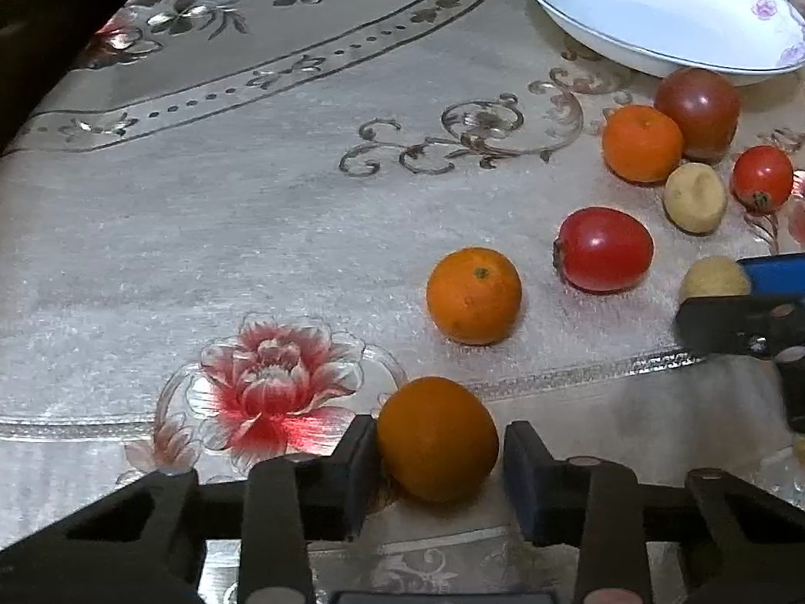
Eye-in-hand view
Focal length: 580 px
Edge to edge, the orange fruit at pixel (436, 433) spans 3.4 cm.
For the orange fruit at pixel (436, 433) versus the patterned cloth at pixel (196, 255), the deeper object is the patterned cloth.
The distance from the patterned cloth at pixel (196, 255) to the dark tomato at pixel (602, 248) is 15.0 cm.
